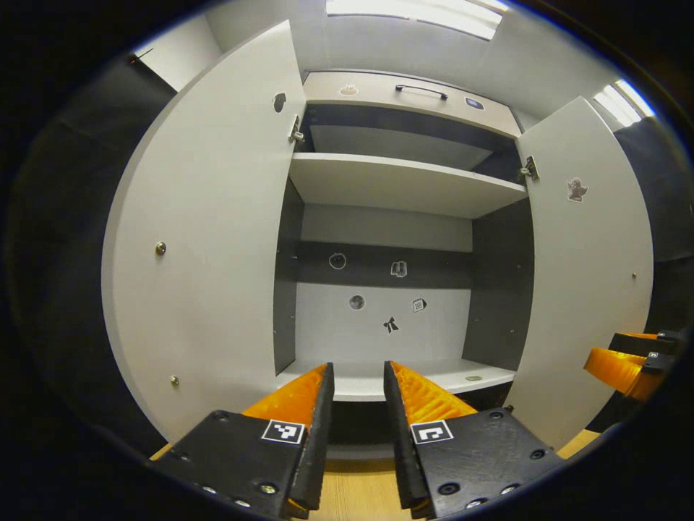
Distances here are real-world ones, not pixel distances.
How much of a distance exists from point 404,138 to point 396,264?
316 millimetres

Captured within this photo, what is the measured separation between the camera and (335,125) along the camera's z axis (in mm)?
377

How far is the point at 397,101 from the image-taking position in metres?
0.29

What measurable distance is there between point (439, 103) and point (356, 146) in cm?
21.3

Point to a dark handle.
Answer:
(422, 91)

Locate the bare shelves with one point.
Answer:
[404, 185]

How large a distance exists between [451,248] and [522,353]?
0.32 meters

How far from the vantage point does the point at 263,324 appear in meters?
0.26

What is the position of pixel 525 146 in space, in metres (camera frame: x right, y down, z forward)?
(0.323, -0.245, 0.280)

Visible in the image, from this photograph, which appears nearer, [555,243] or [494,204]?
[555,243]

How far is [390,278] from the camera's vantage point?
0.52 metres

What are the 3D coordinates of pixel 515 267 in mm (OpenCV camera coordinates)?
(318, 13, 353)

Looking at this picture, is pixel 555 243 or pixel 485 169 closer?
pixel 555 243

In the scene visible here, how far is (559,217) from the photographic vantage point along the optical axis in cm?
23.4

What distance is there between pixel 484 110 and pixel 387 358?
2.162 feet

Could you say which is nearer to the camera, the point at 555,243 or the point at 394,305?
the point at 555,243

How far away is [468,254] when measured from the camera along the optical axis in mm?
514

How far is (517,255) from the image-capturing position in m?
0.35

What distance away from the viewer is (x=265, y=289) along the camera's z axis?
0.869 feet
